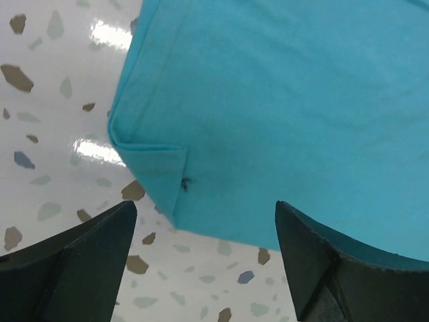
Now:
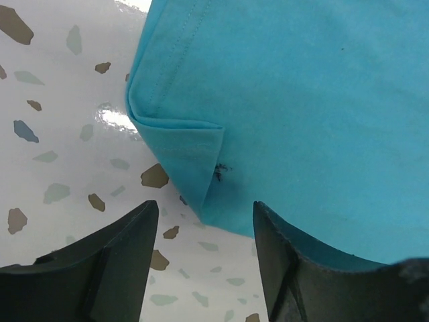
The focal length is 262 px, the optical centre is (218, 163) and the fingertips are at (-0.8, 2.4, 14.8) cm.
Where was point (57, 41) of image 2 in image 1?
[52, 89]
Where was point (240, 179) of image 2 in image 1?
[203, 189]
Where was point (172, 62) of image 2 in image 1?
[143, 101]
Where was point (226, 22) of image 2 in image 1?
[182, 70]
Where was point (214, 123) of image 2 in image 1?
[178, 145]
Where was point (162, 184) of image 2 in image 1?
[139, 197]
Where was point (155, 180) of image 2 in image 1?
[134, 194]
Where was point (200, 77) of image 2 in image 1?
[165, 111]
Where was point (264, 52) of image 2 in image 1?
[213, 91]
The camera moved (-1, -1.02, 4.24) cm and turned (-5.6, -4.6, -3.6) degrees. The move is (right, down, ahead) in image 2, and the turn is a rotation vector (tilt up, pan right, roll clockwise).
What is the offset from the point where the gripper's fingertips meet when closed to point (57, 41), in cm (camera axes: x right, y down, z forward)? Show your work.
Same point in image 1: (52, 89)
Lens distortion: small
With the camera's turn undone = (52, 89) rotated by (5.6, 4.6, 3.6) degrees = (81, 55)
Disparity in x = 81 − 57 = 24 px
Pixels from centre = 81 − 218 = -137 px
Depth = (focal length × move right − pixels from centre × move ahead) / disparity = (262 × (-1) − (-137) × 4.24) / 24 = (-262 − (-580.88)) / 24 = 318.88 / 24 = 13.3 cm
Right of the camera = (x − centre x) × depth / focal length = (57 − 218) × 13.3 / 262 = -8.2 cm
Down from the camera = (y − centre y) × depth / focal length = (41 − 163) × 13.3 / 262 = -6.2 cm
Offset = (right, down, depth) − fingertips = (-8.2, -6.2, 13.3) − (-0.8, 2.4, 14.8) = (-7.4, -8.6, -1.5) cm
Would the fingertips close on that exact spot? no
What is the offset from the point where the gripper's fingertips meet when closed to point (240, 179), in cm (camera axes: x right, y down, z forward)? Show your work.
Same point in image 1: (203, 189)
Lens distortion: small
With the camera's turn undone = (203, 189) rotated by (5.6, 4.6, 3.6) degrees = (223, 163)
Disparity in x = 223 − 240 = -17 px
Pixels from centre = 223 − 218 = 5 px
Depth = (focal length × move right − pixels from centre × move ahead) / disparity = (262 × (-1) − 5 × 4.24) / (-17) = (-262 − 21.2) / (-17) = -283.2 / (-17) = 16.7 cm
Right of the camera = (x − centre x) × depth / focal length = (240 − 218) × 16.7 / 262 = 1.4 cm
Down from the camera = (y − centre y) × depth / focal length = (179 − 163) × 16.7 / 262 = 1.0 cm
Offset = (right, down, depth) − fingertips = (1.4, 1.0, 16.7) − (-0.8, 2.4, 14.8) = (2.2, -1.4, 1.9) cm
Would the fingertips close on that exact spot? no
